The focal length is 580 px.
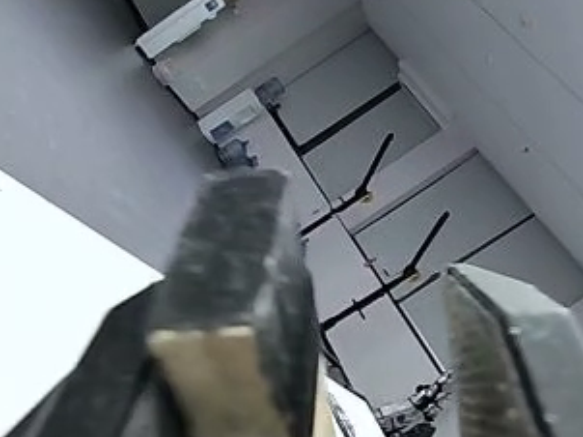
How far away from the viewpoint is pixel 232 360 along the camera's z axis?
6.2 cm

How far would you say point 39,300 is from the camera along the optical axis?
0.45 metres

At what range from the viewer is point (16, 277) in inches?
17.41

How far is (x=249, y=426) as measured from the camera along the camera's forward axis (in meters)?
0.07

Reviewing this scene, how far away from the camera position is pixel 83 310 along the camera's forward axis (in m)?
0.50

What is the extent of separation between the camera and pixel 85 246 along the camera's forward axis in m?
0.58

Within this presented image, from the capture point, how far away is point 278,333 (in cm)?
6.5

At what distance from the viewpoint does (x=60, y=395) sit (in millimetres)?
64
